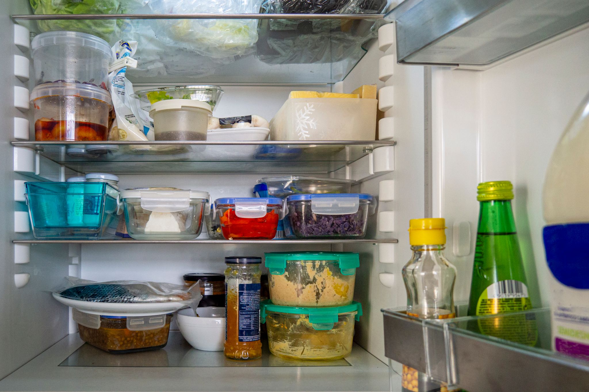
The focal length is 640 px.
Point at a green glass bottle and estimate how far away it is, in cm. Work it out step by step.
Location: (500, 270)
Opposite edges: (492, 182), (507, 339)
Apparent size = sqrt((507 - 492)^2 + (339 - 182)^2) = 158 px
Physical size ≈ 16.7 cm
Depth = focal length * physical size / apparent size = 640 * 16.7 / 158 = 67.6 cm
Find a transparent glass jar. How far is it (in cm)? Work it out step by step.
Location: (242, 308)
Opposite edges: (242, 358), (243, 256)
Apparent size = sqrt((243 - 242)^2 + (358 - 256)^2) = 102 px
Physical size ≈ 15.5 cm
Depth = focal length * physical size / apparent size = 640 * 15.5 / 102 = 97.3 cm
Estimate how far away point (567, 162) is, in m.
0.524
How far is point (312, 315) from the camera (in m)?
0.950
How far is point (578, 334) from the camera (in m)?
0.537
